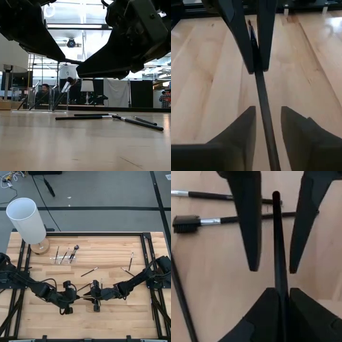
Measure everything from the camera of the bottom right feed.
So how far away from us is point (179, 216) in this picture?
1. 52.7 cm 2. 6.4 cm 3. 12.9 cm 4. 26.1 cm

4

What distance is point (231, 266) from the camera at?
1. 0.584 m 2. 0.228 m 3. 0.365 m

2

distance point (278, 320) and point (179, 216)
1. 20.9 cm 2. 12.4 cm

1

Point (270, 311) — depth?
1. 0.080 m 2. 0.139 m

1

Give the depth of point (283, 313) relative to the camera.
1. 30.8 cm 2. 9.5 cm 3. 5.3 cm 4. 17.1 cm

2

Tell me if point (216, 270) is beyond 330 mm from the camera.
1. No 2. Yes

1

